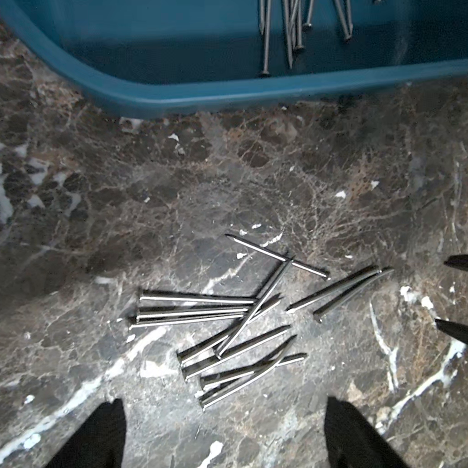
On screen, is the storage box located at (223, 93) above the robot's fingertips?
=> yes
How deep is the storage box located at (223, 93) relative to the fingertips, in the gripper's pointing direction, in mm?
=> 55 millimetres
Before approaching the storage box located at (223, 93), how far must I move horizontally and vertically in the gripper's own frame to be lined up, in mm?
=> left by 1 millimetre, then up by 83 millimetres
